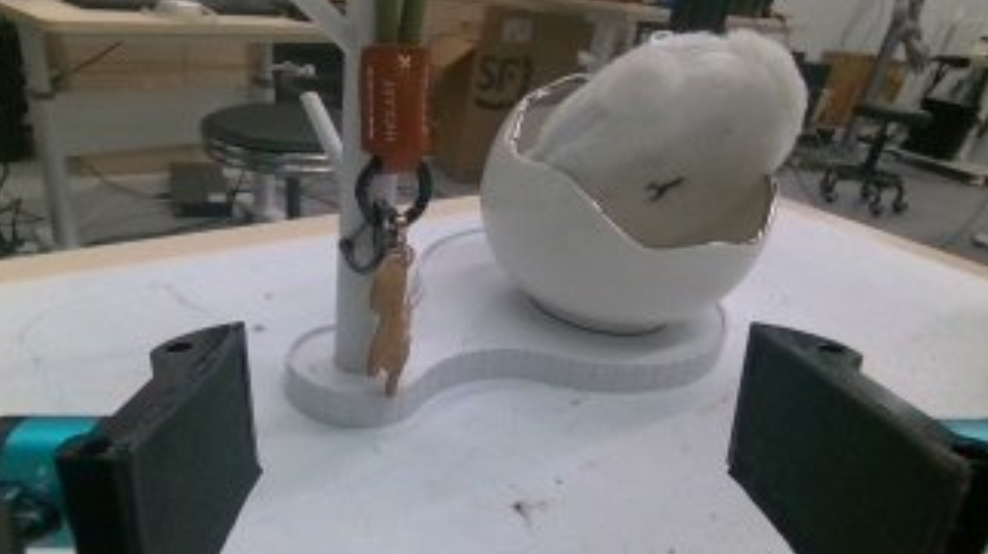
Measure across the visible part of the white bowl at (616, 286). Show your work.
True span: about 12.5 cm
Opposite edges: (491, 153), (736, 286)
Span in pixels = sqrt((736 - 491)^2 + (286 - 153)^2) = 279 px
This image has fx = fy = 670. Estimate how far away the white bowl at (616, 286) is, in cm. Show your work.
Distance from the camera = focal length * true span / span in pixels = 670 * 12.5 / 279 = 30.0 cm
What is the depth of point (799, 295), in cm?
43.3
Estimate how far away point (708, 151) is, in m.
0.284
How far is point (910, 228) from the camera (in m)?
2.848
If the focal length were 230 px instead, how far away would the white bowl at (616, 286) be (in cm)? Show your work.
Distance from the camera = focal length * true span / span in pixels = 230 * 12.5 / 279 = 10.3 cm
